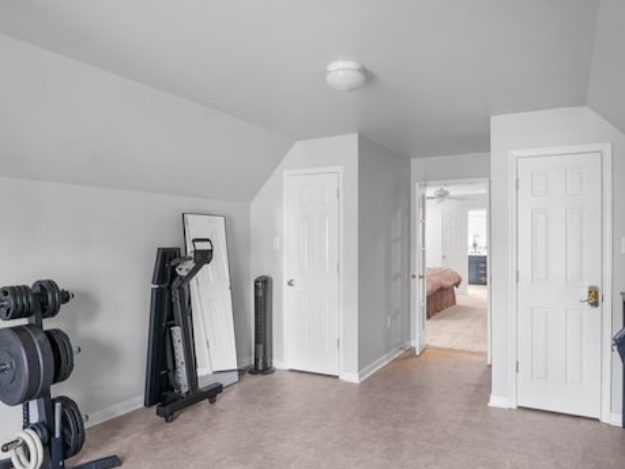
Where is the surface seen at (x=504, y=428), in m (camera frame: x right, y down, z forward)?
(1.41, 1.42, 3.36)

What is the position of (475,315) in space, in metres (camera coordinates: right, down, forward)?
(2.83, 1.40, 7.98)

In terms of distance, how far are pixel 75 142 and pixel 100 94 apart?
39 centimetres

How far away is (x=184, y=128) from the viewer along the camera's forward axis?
149 inches

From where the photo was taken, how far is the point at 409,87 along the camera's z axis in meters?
3.19

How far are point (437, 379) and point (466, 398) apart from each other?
56 centimetres

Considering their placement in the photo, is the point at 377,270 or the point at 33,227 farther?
the point at 377,270

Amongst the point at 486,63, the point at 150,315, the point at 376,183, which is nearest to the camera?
the point at 486,63

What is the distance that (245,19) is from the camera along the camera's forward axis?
227 centimetres

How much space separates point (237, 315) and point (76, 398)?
1.78 meters

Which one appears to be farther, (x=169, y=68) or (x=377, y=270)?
(x=377, y=270)

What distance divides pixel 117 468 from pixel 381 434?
5.67 ft

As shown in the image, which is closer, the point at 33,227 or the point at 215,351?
the point at 33,227

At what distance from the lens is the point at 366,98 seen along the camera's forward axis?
3436 millimetres

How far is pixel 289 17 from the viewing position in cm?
223

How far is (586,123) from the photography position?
3.52m

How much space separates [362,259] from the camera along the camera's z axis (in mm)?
4671

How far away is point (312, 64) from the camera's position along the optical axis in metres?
2.82

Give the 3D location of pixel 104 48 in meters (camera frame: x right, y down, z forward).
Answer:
(-1.13, -1.01, 2.66)

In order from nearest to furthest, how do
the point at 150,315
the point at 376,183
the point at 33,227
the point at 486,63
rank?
the point at 486,63 < the point at 33,227 < the point at 150,315 < the point at 376,183

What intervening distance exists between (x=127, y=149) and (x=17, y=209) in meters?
0.82

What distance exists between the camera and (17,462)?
2.77 m

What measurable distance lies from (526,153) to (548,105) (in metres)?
0.39
